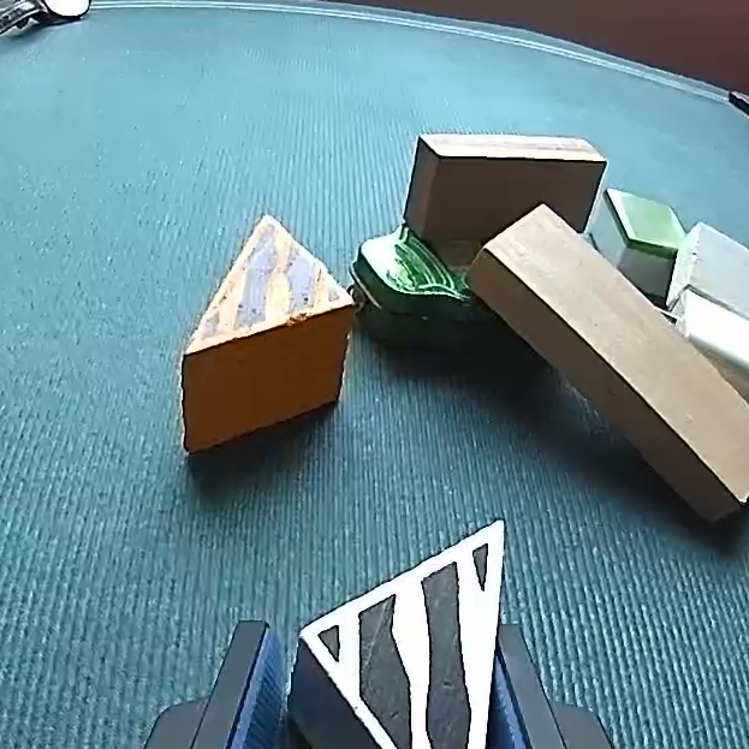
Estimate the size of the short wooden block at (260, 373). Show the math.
Actual span ≈ 4.6 cm
Edge pixels: (224, 442), (319, 264)
Span in pixels = √((319 − 224)² + (442 − 264)²) = 202 px
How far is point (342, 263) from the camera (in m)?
0.220
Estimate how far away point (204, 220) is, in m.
0.227
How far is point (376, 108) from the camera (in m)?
0.315
